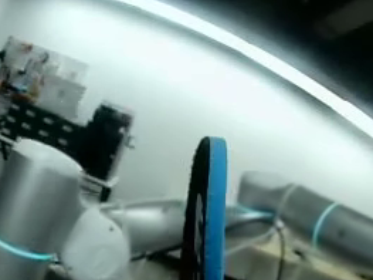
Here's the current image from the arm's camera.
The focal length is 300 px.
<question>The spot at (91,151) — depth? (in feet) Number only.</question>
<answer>8.9</answer>
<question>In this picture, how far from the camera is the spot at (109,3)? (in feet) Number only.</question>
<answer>10.5</answer>
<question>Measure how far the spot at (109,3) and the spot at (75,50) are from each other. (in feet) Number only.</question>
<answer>2.2</answer>
